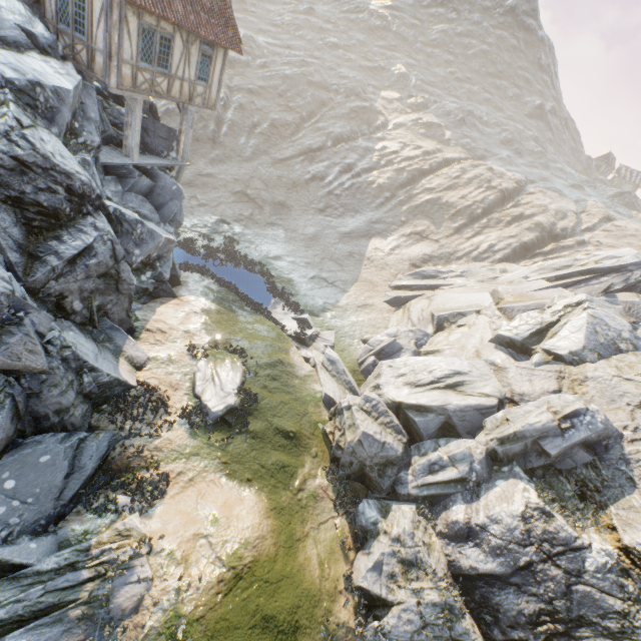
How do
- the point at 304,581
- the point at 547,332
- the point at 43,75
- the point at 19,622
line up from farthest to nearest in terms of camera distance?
the point at 547,332 → the point at 43,75 → the point at 304,581 → the point at 19,622

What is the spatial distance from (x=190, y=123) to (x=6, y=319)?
594 inches

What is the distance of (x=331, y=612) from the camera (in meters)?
9.29

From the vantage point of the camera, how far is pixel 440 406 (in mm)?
14266

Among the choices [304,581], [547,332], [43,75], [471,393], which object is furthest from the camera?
[547,332]

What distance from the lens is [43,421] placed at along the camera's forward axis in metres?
8.15

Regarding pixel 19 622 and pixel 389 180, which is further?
pixel 389 180

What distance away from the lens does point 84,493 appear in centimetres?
863

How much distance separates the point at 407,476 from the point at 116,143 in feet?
68.9

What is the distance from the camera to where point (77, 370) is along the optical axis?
354 inches

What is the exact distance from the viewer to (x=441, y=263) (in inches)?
1251

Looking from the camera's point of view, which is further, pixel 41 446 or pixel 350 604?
pixel 350 604

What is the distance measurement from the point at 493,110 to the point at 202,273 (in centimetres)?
7380

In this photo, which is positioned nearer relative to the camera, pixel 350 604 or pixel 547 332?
pixel 350 604

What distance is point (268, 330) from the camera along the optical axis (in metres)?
19.1

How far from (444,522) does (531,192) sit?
1766 inches

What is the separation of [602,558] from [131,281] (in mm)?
17824

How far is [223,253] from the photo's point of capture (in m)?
25.6

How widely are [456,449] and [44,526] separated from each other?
13.3 metres

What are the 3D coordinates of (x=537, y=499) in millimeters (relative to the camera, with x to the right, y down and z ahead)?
(7273, 5996, 10750)

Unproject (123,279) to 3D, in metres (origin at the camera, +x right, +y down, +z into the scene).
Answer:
(-7.33, -1.51, 11.93)

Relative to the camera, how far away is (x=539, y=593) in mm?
9406

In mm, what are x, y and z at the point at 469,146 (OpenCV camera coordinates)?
(23189, -27092, 49969)
